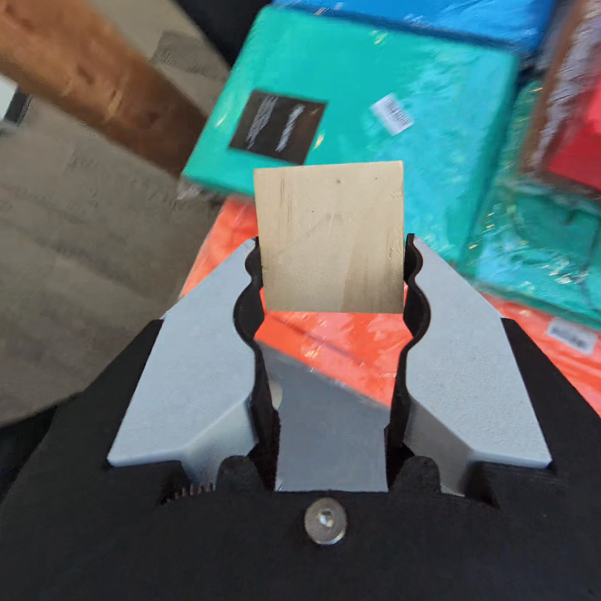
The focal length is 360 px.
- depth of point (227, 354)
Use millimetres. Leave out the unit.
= 85
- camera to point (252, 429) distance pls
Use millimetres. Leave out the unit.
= 77
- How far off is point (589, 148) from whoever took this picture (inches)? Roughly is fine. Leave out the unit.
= 9
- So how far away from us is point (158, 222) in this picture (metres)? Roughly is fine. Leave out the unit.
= 1.59
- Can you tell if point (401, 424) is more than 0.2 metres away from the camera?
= No
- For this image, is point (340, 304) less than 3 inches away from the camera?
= No
